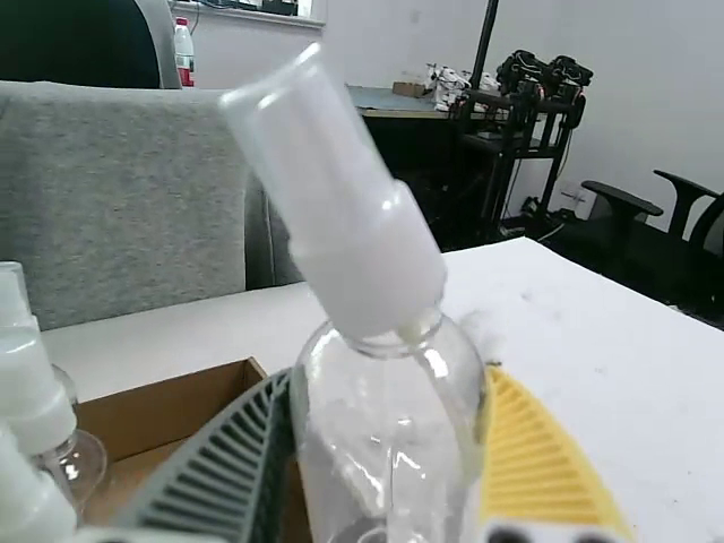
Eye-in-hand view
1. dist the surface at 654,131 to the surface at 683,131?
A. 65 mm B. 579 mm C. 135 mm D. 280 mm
C.
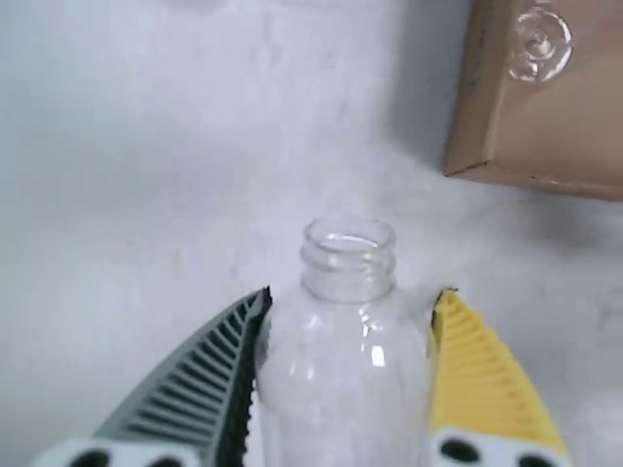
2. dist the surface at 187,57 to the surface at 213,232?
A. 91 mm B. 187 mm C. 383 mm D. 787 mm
A.
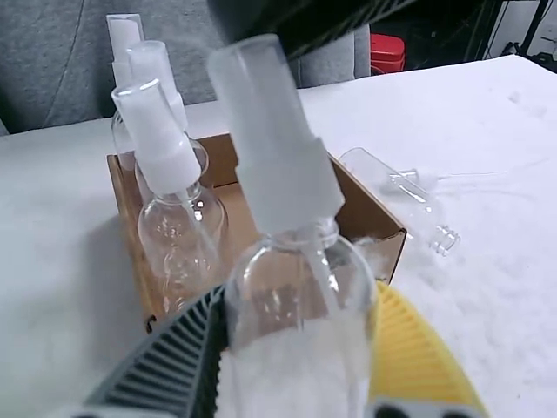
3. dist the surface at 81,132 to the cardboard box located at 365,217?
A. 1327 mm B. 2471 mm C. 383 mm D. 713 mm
C.
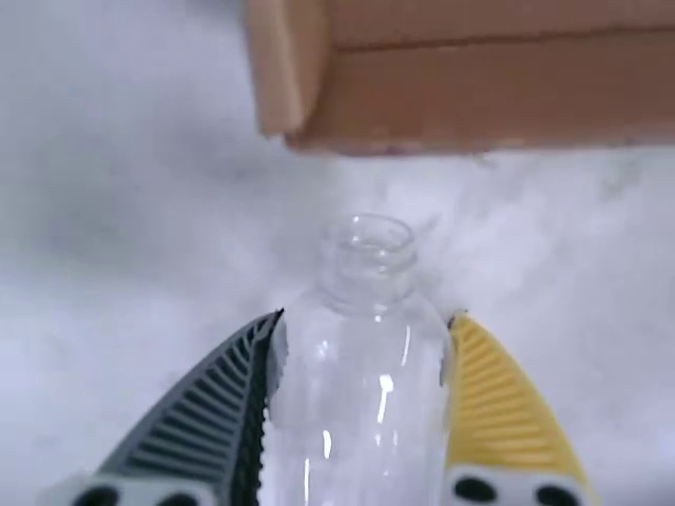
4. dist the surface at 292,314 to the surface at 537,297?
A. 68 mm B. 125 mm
A.
